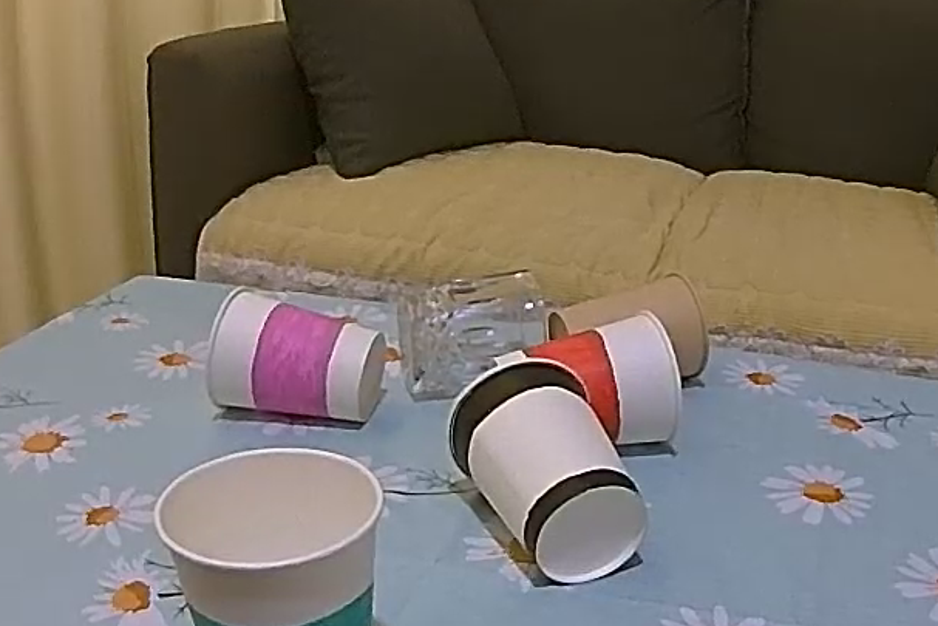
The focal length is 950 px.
Looking from the camera, on which side of the red-banded cup near (615, 368) would you fail to find the pink-banded cup near (299, 353), left or right? Answer: right
If this photo were flipped top-to-bottom, on which side would the teal-banded paper cup near (278, 600) appear, right or left? Answer: left
If the red-banded cup near (615, 368) were dragged vertically to the bottom of the photo, would the bottom-right quarter contain it? Answer: yes
If the image is covered over from the bottom upward, is the black-banded cup near (553, 481) hidden before the red-banded cup near (615, 368)? Answer: yes
Does a rightward nudge carry the teal-banded paper cup near (278, 600) toward the centre or away from the centre of the image? Answer: toward the centre
The black-banded cup near (553, 481) is not as close as the pink-banded cup near (299, 353) to which side edge of the photo, left or right? Answer: left
